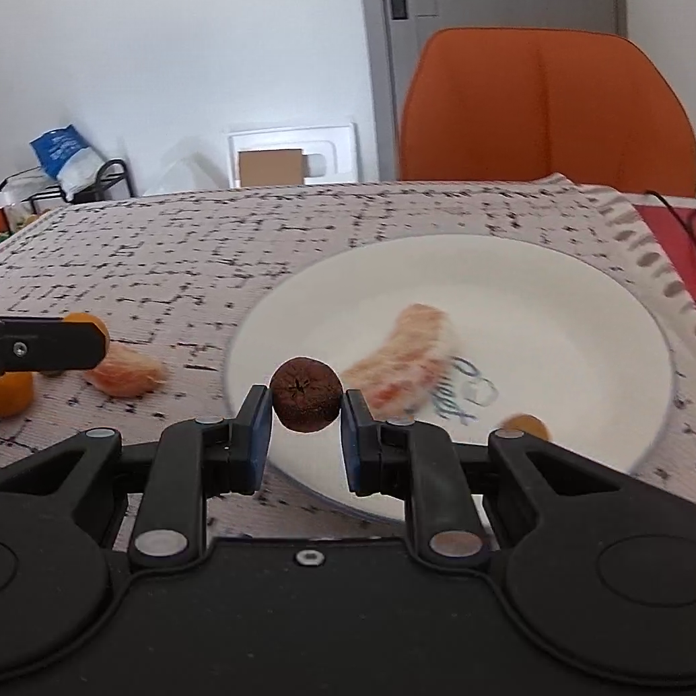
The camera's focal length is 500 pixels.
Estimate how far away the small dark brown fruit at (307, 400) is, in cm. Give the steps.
Actual size ~ 2.1 cm
Opposite edges: (300, 357), (313, 432)
Apparent size = sqrt((313 - 300)**2 + (432 - 357)**2) = 76 px
Distance = focal length * actual size / apparent size = 500 * 2.1 / 76 = 13.8 cm
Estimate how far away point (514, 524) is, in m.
0.07
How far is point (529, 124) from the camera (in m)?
0.68
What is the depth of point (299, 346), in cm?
25.5
